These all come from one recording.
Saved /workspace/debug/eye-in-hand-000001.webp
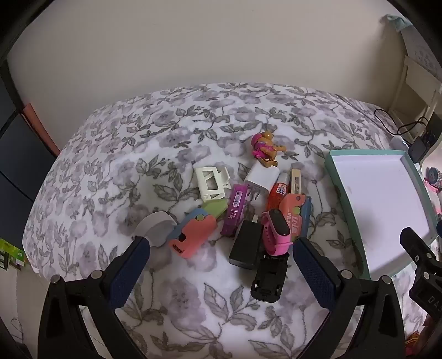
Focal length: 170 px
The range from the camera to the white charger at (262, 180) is 24 centimetres.
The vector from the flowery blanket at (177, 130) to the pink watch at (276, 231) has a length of 30 centimetres.
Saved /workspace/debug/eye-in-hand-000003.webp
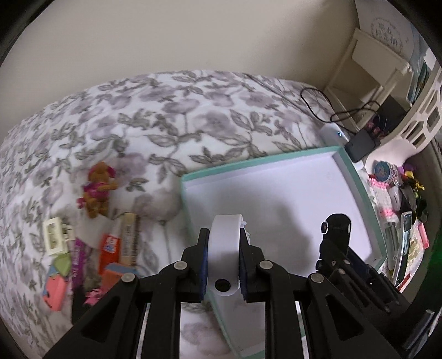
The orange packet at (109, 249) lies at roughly 16 centimetres from the camera.
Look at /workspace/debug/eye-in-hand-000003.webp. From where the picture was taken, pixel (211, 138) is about 26 centimetres away.
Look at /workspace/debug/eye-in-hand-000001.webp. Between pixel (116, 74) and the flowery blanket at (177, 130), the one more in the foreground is the flowery blanket at (177, 130).
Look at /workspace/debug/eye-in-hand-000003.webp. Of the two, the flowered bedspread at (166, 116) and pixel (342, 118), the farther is pixel (342, 118).
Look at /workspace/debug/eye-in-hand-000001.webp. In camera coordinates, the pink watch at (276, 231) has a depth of 17 centimetres.
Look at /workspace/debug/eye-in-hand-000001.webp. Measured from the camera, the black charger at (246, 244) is 18 centimetres away.
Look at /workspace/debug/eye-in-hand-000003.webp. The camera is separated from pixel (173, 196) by 21 centimetres.
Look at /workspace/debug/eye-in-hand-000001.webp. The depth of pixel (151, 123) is 41 centimetres.
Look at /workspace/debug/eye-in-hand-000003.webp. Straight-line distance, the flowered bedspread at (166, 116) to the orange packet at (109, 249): 23 centimetres.
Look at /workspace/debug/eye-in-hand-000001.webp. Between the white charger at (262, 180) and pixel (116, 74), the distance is 71 centimetres.
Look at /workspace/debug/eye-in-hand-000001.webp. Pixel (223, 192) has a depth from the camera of 24 centimetres.
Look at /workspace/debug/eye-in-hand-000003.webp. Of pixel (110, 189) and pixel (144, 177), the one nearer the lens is pixel (110, 189).
